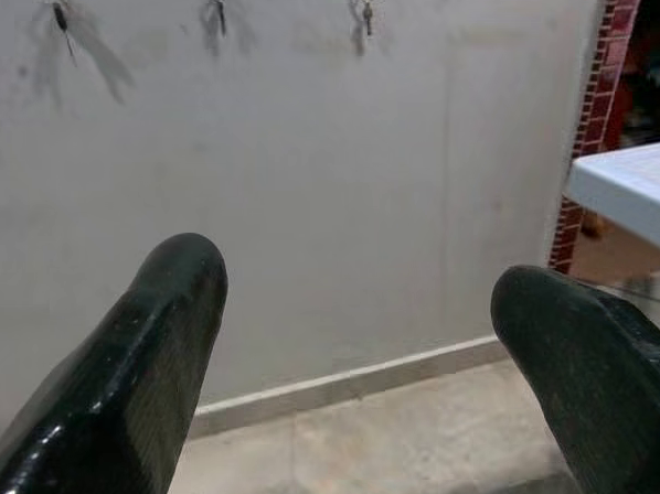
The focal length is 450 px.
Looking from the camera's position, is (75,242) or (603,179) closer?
(603,179)

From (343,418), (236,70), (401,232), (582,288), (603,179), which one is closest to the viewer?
(582,288)

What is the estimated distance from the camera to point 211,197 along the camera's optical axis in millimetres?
829

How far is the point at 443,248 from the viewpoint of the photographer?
100.4 centimetres

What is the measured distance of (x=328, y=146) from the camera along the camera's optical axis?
0.834 metres

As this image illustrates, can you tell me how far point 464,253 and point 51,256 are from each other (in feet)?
2.728

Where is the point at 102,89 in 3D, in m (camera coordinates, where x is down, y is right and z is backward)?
(-0.244, -0.353, -0.703)

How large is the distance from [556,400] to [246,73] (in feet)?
2.479

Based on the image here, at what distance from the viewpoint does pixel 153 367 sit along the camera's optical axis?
6.4cm

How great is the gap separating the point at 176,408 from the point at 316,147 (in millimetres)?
784

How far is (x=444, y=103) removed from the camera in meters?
0.851

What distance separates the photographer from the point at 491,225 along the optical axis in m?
1.009

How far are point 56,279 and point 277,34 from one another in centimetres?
58.8

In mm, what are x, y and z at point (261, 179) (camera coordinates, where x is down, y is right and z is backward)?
(-125, -127, -833)

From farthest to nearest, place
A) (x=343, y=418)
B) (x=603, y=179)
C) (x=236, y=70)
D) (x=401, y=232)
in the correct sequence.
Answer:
(x=343, y=418)
(x=401, y=232)
(x=236, y=70)
(x=603, y=179)

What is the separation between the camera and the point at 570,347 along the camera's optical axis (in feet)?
0.253

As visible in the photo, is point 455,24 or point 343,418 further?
point 343,418

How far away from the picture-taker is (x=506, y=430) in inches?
40.58

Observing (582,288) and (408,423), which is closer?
(582,288)

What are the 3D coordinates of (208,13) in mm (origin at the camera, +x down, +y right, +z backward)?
(-355, -186, -689)

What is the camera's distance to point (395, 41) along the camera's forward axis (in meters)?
0.783

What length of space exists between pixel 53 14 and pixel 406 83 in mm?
559

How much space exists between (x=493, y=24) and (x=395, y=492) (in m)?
0.933
